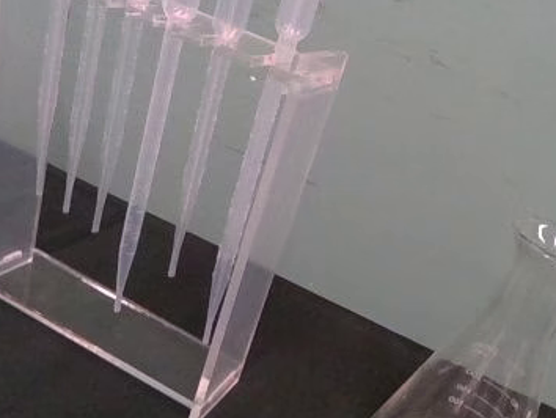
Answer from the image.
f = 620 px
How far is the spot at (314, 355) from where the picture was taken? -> 38.4 centimetres or so.
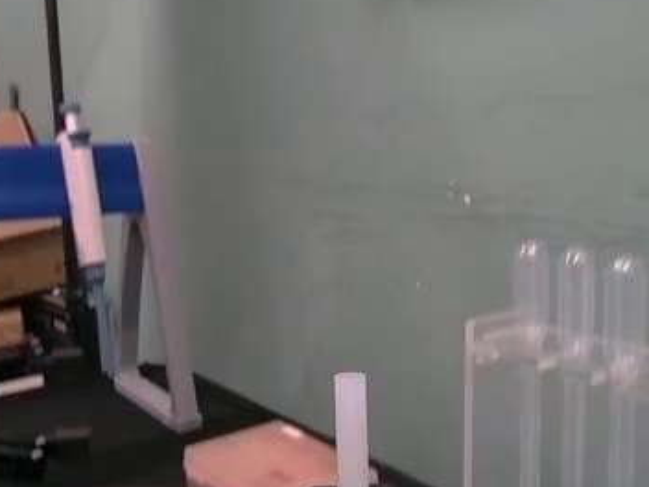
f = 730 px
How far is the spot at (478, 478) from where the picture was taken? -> 31.9 centimetres or so.
